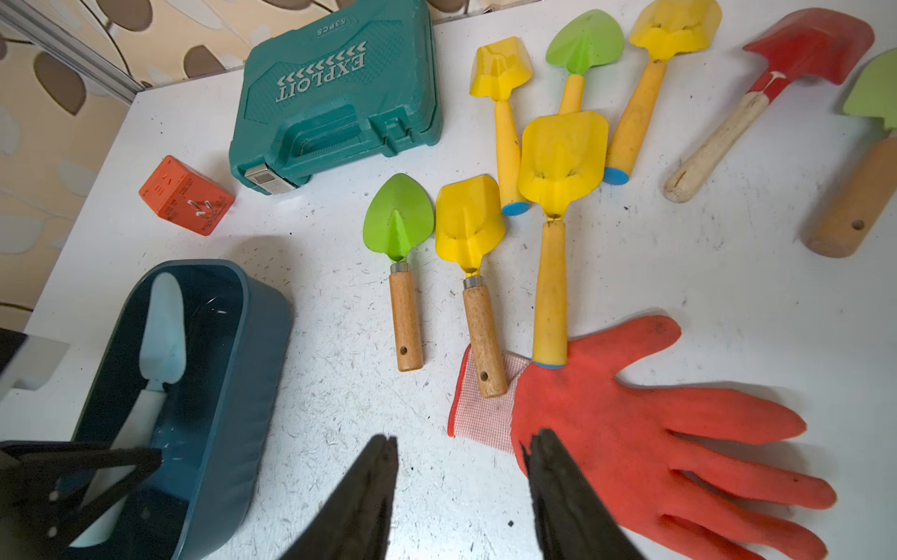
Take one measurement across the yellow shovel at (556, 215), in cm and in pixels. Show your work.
Actual size ≈ 19.8 cm
Edge pixels: (540, 365), (567, 114)
Size in the image = √((567 - 540)² + (365 - 114)²) = 252 px
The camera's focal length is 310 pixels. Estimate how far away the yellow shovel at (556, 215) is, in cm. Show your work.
Depth = focal length · actual size / size in the image = 310 · 19.8 / 252 = 24.4 cm
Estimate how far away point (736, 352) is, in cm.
21.7
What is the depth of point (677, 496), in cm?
19.3
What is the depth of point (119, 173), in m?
0.512
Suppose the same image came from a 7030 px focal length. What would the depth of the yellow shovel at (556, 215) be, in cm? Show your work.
Depth = focal length · actual size / size in the image = 7030 · 19.8 / 252 = 552.4 cm
